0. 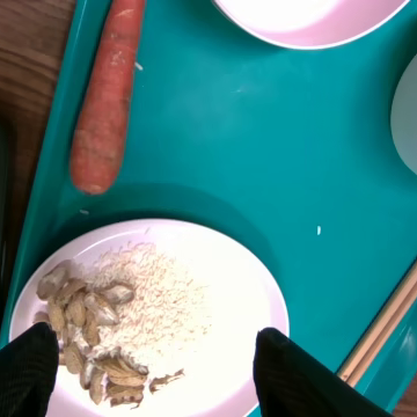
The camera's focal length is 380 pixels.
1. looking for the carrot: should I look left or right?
left
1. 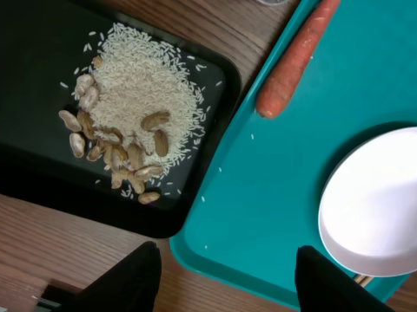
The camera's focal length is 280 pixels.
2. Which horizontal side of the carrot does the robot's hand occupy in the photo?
left
